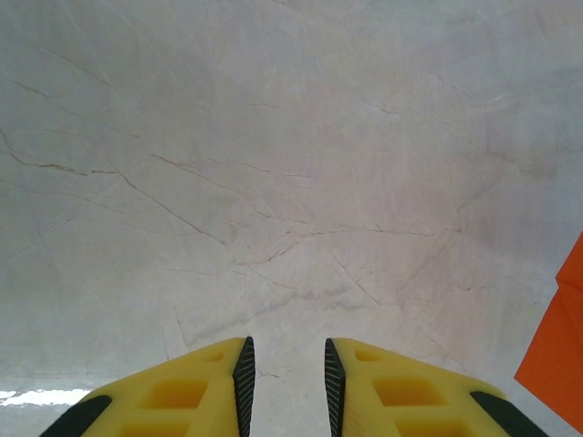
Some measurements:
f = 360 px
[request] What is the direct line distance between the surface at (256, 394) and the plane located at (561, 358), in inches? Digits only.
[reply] 9.9
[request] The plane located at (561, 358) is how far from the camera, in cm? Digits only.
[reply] 28.7
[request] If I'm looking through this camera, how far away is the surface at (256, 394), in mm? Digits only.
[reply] 196
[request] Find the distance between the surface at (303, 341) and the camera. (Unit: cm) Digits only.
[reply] 21.3
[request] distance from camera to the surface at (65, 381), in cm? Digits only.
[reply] 14.4
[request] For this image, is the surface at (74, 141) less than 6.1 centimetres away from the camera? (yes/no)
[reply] No.
